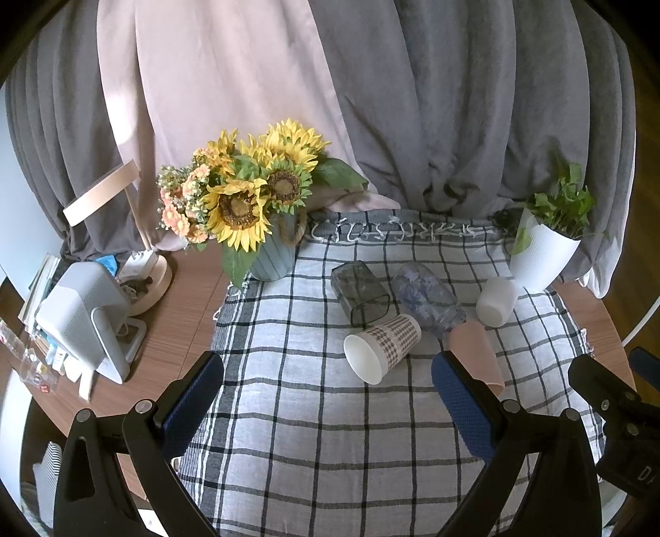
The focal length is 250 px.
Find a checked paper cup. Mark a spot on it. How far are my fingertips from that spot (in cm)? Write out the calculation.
Where the fingertips would meet: at (326, 347), depth ≈ 13.1 cm
Checked paper cup: at (381, 345), depth ≈ 29.3 cm
Forward = object depth - fingertip depth = 29.3 - 13.1 = 16.2 cm
Right of the fingertips ≈ 6.6 cm
Down from the fingertips ≈ 4.2 cm
Straight-line distance = sqrt(forward^2 + right^2 + down^2) = sqrt(16.2^2 + 6.6^2 + 4.2^2) = 18.0 cm
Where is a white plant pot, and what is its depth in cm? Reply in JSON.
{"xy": [540, 256], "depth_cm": 34.5}
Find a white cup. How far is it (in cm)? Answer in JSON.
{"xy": [496, 295], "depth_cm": 33.7}
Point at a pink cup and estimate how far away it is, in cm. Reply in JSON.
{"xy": [474, 347], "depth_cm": 28.2}
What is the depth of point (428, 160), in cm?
44.0
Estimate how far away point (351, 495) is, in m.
0.22
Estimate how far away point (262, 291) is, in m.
0.46
